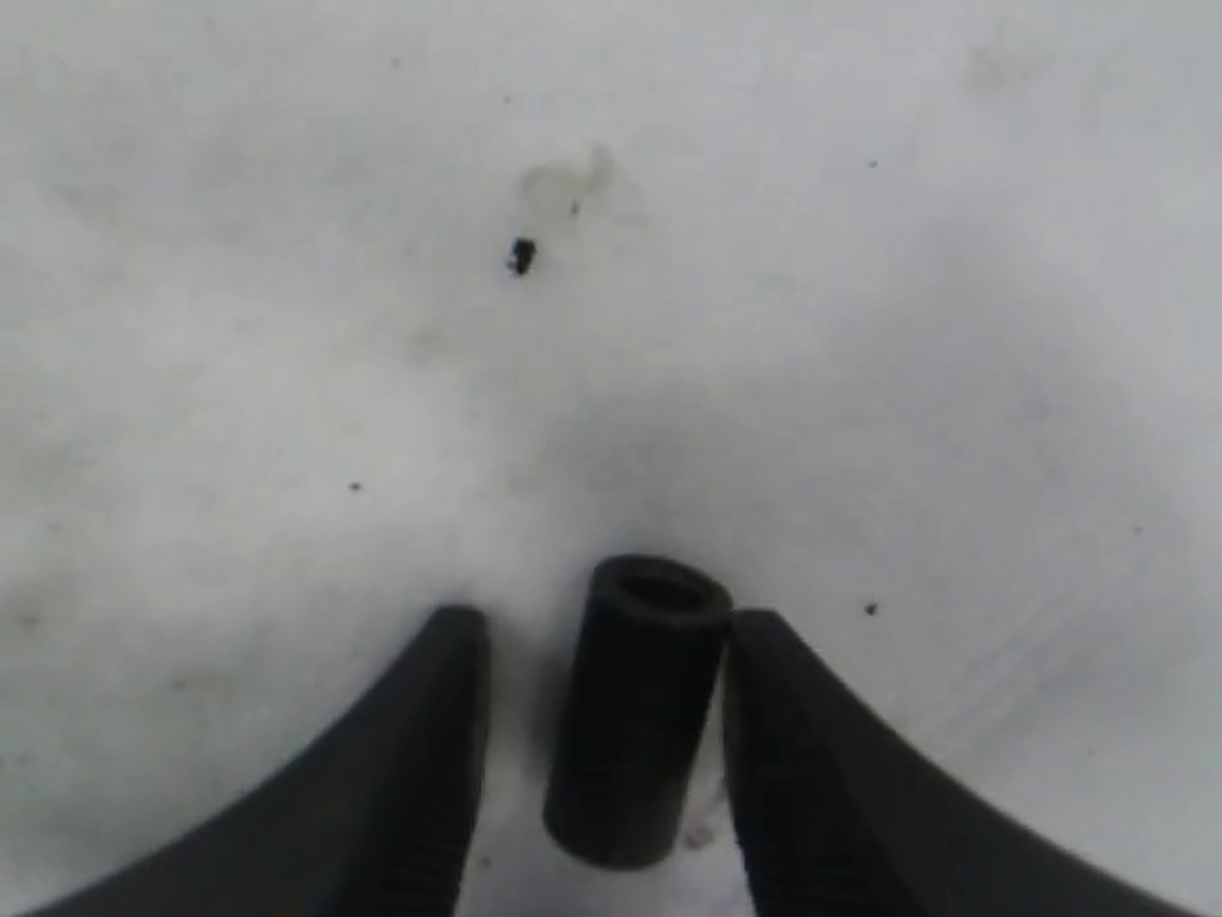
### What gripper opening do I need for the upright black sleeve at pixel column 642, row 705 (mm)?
I'd estimate 18 millimetres.

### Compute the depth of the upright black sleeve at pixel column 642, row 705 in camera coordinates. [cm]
Somewhere near 11 centimetres.

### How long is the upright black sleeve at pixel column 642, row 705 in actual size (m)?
About 0.04 metres, I think.

